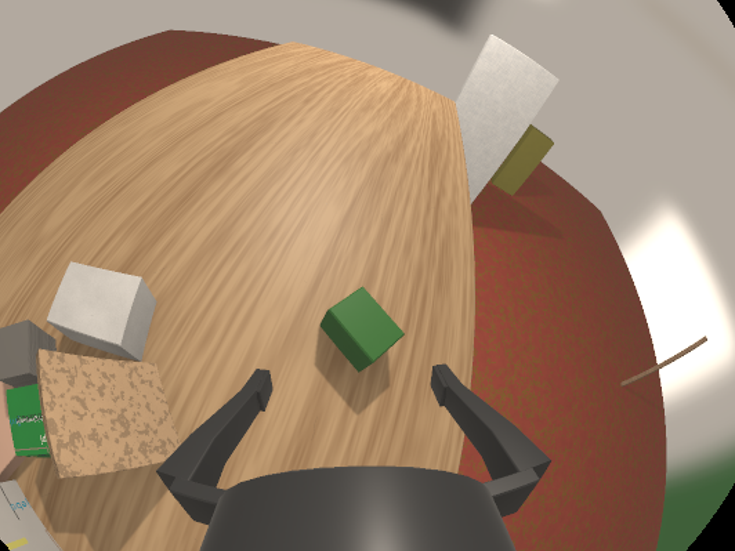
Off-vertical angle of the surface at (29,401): 90°
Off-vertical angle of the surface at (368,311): 90°
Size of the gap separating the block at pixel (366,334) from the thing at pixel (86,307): 0.14 m
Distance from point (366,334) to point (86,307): 0.20 m
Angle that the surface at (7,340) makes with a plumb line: 90°
